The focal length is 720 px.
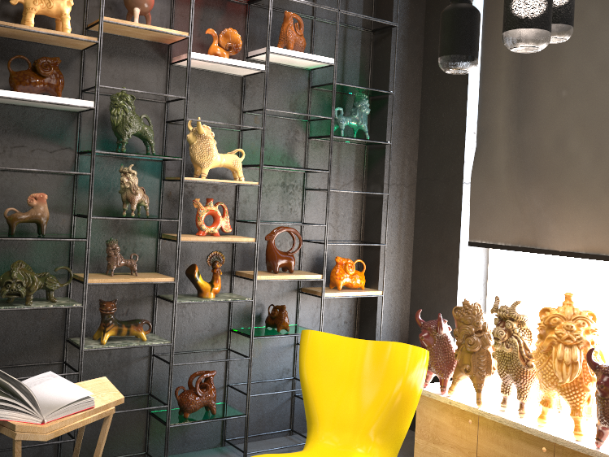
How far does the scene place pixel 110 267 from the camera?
388 centimetres

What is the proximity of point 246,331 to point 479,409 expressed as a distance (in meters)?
1.46

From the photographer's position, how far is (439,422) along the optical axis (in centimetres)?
396

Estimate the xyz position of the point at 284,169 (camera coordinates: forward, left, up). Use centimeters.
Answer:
(460, 13, 38)

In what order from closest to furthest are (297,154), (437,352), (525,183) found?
(437,352) < (525,183) < (297,154)

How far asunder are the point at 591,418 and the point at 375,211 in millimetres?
1900

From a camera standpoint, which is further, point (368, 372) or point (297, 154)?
point (297, 154)

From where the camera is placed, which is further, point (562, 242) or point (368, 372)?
point (562, 242)

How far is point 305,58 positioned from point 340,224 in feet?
3.87

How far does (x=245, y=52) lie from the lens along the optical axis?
438cm

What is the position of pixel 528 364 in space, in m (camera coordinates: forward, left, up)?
(3.51, -1.08, -0.65)

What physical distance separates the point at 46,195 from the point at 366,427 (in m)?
1.94

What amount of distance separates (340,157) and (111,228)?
164 centimetres

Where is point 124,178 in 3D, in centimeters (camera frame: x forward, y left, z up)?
(376, 94, 26)

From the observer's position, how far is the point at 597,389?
3078 mm

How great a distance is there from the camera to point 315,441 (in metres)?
3.44

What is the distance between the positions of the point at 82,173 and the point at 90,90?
543 millimetres

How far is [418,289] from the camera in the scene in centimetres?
499

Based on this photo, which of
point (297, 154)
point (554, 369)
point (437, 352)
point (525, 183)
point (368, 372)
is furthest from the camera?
point (297, 154)

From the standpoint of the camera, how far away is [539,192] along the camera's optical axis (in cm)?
414

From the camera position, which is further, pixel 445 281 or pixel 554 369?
pixel 445 281

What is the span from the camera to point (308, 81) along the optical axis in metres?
4.67

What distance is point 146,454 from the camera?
4197mm
